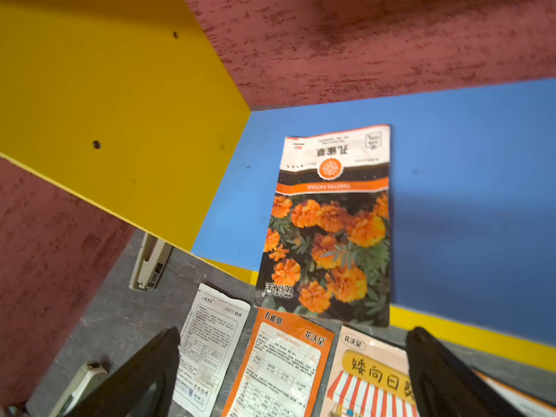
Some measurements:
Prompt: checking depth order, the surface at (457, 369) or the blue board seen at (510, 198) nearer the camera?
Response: the surface at (457, 369)

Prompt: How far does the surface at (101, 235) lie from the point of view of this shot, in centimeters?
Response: 58.5 cm

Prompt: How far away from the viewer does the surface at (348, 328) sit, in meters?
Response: 0.303 m

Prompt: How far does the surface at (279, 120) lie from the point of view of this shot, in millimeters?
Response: 315 mm

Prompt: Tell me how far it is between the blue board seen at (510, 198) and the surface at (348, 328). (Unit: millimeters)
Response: 214 mm

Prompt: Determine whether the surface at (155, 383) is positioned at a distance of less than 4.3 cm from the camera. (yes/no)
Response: no

